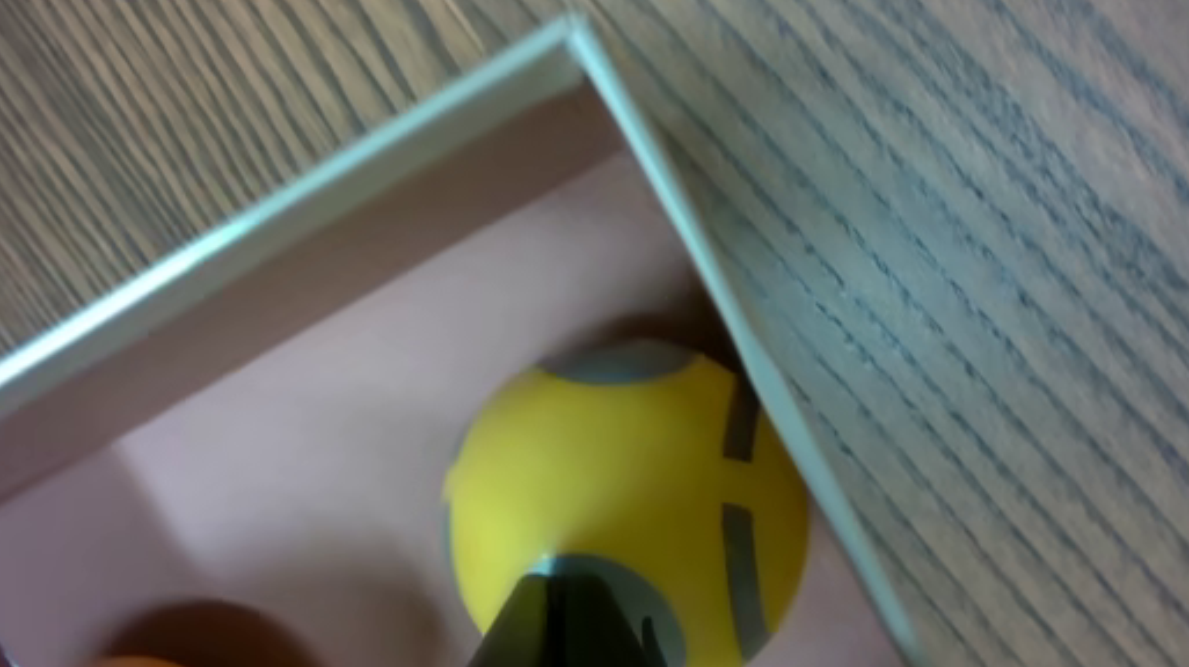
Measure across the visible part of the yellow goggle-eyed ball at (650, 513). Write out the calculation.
Physical size ≈ 5.7 cm
Endpoints: (461, 443), (801, 569)
Size in the image = √((801 - 461)² + (569 - 443)²) = 363 px
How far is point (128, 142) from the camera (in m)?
0.16
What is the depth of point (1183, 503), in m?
0.14
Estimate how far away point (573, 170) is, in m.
0.15
